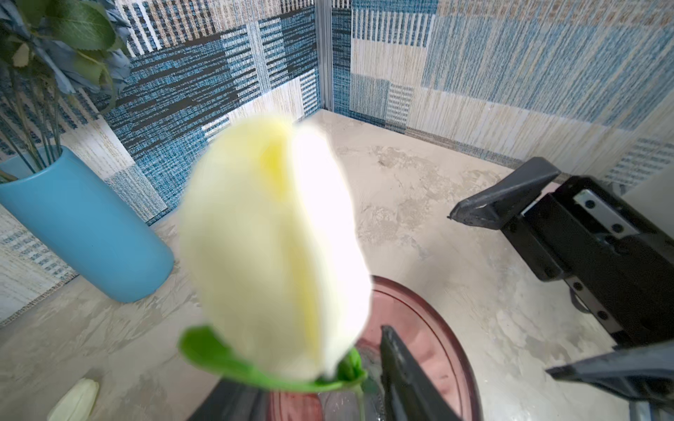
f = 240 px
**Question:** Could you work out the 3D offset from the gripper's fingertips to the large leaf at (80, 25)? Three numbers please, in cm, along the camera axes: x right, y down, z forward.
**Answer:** (-20.1, -18.9, 10.1)

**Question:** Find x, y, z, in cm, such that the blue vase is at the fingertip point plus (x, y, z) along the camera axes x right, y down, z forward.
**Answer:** (-28.0, -5.0, 16.1)

